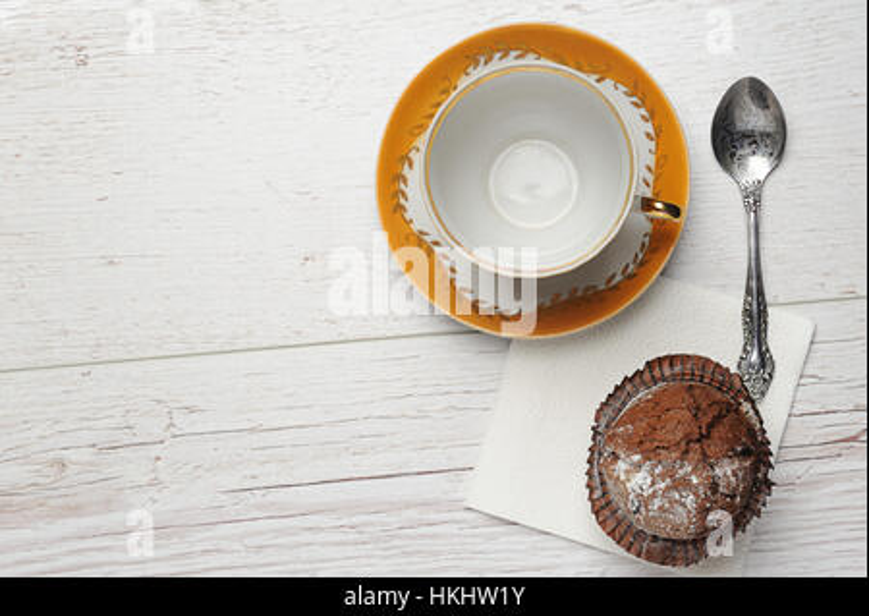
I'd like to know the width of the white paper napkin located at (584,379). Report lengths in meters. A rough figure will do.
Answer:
0.13 m
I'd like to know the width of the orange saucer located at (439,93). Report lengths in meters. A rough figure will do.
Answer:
0.13 m
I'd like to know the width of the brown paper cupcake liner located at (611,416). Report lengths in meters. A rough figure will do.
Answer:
0.08 m
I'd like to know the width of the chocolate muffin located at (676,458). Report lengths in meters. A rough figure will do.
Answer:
0.08 m
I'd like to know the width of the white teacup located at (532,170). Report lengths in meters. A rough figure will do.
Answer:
0.09 m
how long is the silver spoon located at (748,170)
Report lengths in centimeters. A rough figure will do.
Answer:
14 cm
